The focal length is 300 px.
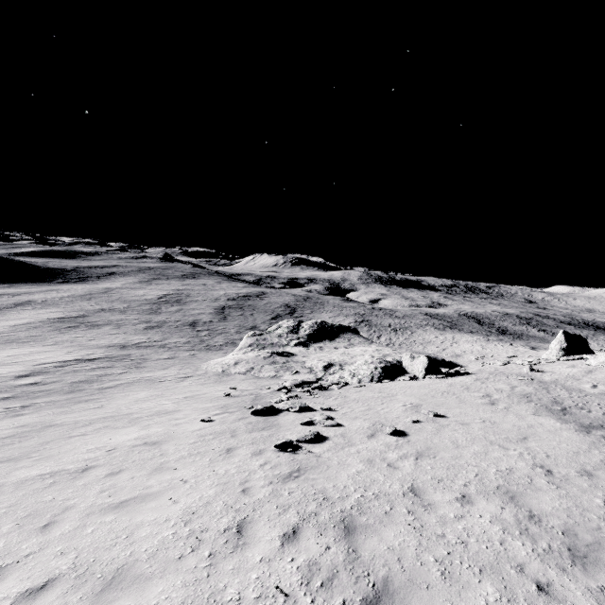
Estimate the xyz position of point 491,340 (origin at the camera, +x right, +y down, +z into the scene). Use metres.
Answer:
(35.11, 7.13, 56.31)

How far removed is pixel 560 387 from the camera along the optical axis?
17500mm

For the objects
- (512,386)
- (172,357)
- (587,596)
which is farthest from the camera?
(172,357)

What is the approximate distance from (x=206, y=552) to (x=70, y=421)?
12366 mm

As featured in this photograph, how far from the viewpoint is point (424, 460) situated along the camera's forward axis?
8.95m

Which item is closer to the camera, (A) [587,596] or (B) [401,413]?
(A) [587,596]

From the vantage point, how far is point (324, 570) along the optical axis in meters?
5.03

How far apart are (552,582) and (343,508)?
3.61m

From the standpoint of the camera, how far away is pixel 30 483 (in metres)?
8.25

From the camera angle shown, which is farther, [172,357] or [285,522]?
[172,357]

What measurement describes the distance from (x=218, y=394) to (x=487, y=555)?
16.8 m

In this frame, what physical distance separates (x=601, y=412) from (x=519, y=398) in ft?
10.2

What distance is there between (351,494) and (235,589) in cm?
336

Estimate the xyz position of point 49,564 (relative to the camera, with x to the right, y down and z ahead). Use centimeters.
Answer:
(-442, 458, 529)

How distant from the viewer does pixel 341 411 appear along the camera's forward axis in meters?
14.5

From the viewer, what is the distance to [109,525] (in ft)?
20.9

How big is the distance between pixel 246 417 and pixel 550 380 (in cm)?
1918

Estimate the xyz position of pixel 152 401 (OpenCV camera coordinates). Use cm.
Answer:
(-882, 581, 1780)

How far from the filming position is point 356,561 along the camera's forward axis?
5191mm

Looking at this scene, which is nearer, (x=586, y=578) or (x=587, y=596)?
(x=587, y=596)

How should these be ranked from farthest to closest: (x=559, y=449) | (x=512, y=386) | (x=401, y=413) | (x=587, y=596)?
(x=512, y=386)
(x=401, y=413)
(x=559, y=449)
(x=587, y=596)

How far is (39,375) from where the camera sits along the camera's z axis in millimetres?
23906

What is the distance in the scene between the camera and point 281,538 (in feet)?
19.1
